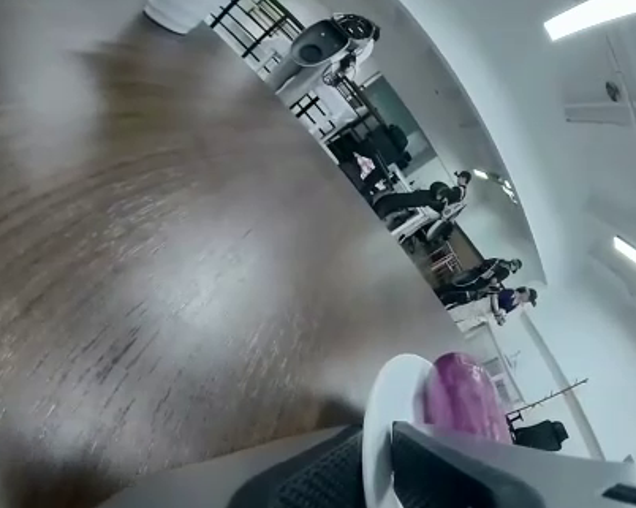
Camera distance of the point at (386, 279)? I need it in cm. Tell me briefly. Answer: Around 34cm.
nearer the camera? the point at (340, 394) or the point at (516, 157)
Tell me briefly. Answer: The point at (340, 394) is nearer the lens.
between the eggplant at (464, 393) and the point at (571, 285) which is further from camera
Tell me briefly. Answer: The point at (571, 285) is deeper.
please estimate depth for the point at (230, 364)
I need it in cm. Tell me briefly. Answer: Depth: 10cm.
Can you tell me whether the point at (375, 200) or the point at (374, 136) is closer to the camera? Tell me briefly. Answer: That would be the point at (375, 200).
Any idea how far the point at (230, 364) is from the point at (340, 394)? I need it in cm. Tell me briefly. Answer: Somewhere around 7cm.
